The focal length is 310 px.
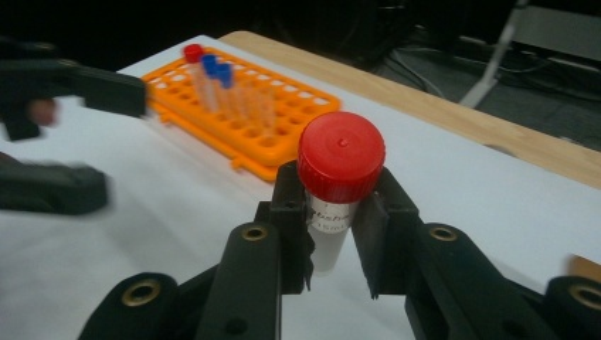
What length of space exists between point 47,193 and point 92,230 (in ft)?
0.68

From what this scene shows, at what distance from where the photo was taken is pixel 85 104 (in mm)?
188

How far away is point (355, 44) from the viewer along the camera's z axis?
153.0 centimetres

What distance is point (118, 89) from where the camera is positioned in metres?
0.18

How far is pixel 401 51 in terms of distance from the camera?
1857 millimetres

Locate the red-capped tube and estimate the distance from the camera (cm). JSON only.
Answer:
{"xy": [338, 191], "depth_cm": 7.9}

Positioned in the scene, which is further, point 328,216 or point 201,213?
point 201,213

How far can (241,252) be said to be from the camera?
63 millimetres

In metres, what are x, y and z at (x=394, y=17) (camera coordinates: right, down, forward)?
(0.528, -0.845, 1.706)

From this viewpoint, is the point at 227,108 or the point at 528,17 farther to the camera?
the point at 528,17

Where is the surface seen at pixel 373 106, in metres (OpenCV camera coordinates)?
(0.100, -0.085, 0.418)

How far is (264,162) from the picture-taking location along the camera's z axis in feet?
0.98

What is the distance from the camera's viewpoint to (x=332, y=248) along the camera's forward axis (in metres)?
0.12

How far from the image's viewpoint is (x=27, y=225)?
29.7 cm

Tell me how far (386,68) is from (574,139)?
913 mm

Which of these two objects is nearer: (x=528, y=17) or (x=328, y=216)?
(x=328, y=216)

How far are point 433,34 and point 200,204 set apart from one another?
1.80m

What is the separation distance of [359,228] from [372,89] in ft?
1.40
